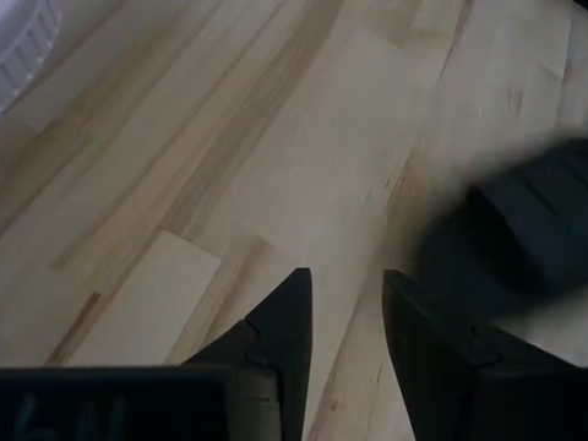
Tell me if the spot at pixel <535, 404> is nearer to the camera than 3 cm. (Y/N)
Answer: N
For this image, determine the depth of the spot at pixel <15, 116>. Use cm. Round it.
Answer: 26 cm
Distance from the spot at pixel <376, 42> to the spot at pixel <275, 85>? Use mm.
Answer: 124 mm
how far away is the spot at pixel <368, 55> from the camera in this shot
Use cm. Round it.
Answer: 37 cm
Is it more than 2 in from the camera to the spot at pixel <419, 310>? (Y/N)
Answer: Y
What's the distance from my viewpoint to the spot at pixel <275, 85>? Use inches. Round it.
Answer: 13 in
